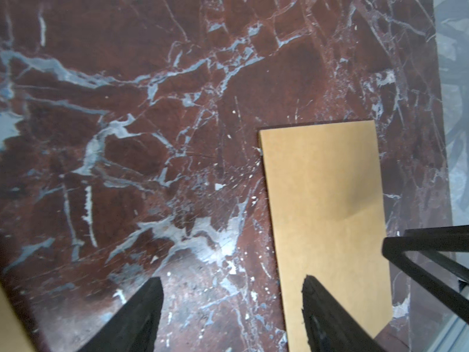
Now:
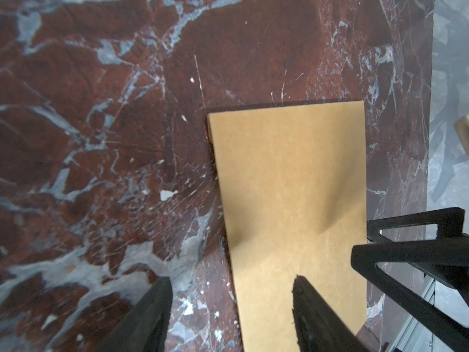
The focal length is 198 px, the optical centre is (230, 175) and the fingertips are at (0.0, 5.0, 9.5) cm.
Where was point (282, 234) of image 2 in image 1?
[310, 218]
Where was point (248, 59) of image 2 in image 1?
[270, 94]
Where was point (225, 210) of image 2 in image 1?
[269, 195]
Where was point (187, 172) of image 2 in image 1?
[231, 172]
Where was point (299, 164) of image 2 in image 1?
[322, 166]
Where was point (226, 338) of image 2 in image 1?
[260, 300]
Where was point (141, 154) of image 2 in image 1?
[204, 159]
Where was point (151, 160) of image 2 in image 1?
[210, 163]
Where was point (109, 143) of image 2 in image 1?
[187, 152]
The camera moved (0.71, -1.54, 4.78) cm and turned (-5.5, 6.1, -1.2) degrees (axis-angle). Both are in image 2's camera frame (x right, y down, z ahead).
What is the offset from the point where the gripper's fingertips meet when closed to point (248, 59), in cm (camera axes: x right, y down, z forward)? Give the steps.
In image 1: (270, 94)
Lens distortion: small, but non-square pixels can throw off triangulation
Estimated depth ≈ 11.8 cm
Right of the camera ≈ 1.0 cm
Down from the camera ≈ -6.5 cm
From the fingertips = (right, down, depth) − fingertips = (1.0, -6.5, 11.8) − (0.0, 5.0, 9.5) = (1.0, -11.5, 2.3) cm
Between the fingers? no
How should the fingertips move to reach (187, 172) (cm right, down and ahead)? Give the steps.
In image 1: (231, 172)
Lens distortion: small
With the camera's turn undone = (231, 172) rotated by (5.5, -6.1, 1.2) degrees = (210, 153)
Parallax in x = 210 − 187 = 23 px
Pixels from centre = 210 − 230 = -20 px
Depth = (focal length × move right − pixels from centre × move ahead) / parallax = (198 × 0.71 − (-20) × 4.78) / 23 = (140.58 − (-95.6)) / 23 = 236.18 / 23 = 10.3 cm
Right of the camera = (x − centre x) × depth / focal length = (187 − 230) × 10.3 / 198 = -2.2 cm
Down from the camera = (y − centre y) × depth / focal length = (172 − 175) × 10.3 / 198 = -0.2 cm
From the fingertips = (right, down, depth) − fingertips = (-2.2, -0.2, 10.3) − (0.0, 5.0, 9.5) = (-2.2, -5.2, 0.8) cm
Between the fingers? no
